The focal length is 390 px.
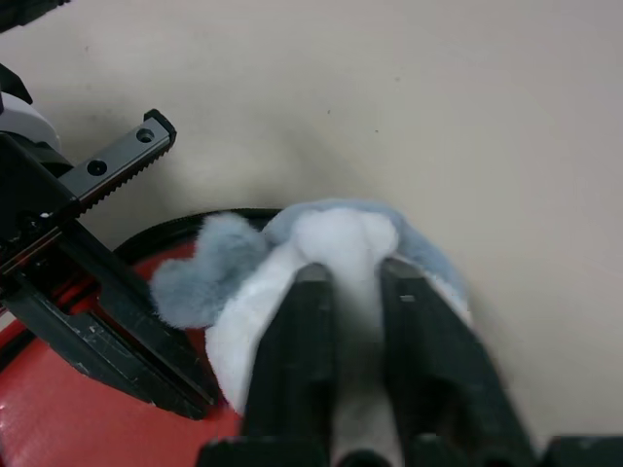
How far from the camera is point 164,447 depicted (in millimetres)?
125

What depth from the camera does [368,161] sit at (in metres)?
0.211

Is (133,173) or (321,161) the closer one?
(133,173)

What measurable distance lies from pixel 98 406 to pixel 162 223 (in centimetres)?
7.5

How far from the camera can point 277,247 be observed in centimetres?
10.8

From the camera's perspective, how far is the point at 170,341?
0.121 meters

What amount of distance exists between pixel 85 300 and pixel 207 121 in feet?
0.422

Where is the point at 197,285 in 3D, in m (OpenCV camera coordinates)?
(-0.030, 0.014, 0.103)

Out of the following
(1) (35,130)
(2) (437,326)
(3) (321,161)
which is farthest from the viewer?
(3) (321,161)

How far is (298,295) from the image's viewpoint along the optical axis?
79 millimetres

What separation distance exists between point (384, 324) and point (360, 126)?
163 millimetres

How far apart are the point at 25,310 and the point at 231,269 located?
6.3 centimetres

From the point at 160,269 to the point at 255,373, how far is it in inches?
2.11

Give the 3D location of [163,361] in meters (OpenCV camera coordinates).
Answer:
(-0.045, 0.040, 0.120)

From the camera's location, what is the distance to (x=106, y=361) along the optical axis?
0.114m

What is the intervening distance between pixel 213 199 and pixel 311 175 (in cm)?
5.2

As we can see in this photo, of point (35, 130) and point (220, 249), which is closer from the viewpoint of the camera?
point (220, 249)

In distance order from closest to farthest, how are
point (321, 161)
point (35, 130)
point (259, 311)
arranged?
point (259, 311), point (35, 130), point (321, 161)

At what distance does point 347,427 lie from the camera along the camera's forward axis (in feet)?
0.263

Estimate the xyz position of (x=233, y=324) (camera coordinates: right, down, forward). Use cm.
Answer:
(-1.9, 2.4, 10.1)

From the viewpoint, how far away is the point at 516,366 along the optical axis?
168mm

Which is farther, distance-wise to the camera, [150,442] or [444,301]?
[150,442]

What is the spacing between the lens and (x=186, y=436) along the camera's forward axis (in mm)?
126
